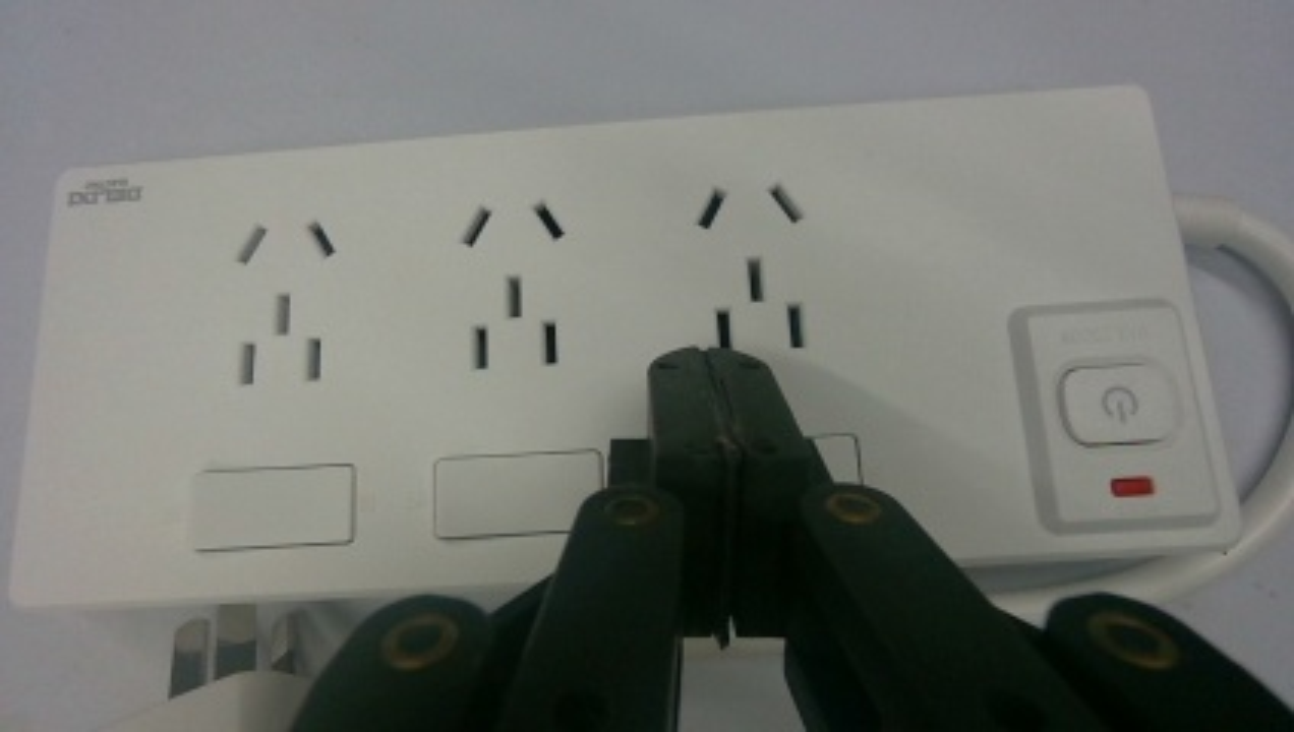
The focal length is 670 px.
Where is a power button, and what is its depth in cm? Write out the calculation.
Position in the image: (1115, 398)
Edges: (1063, 404), (1176, 404)
Size in the image = 1176 - 1063 = 113 px
True size: about 1.8 cm
Distance from the camera = focal length * true size / size in the image = 670 * 1.8 / 113 = 10.7 cm
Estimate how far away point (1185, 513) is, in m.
0.11
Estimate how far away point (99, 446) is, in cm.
12.2
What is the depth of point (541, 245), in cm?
12.4
